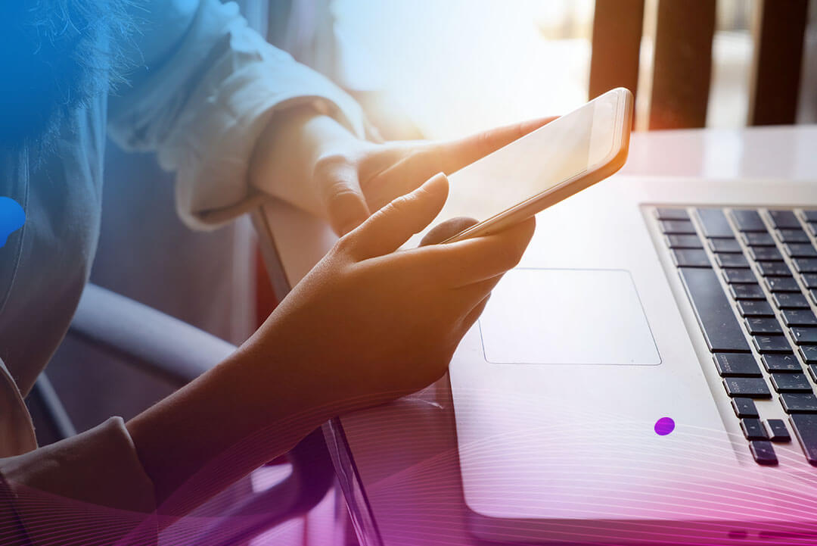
camera to the white smartphone at (540, 167) distance pls
In centimeters, please. Round it. Digits only.
44
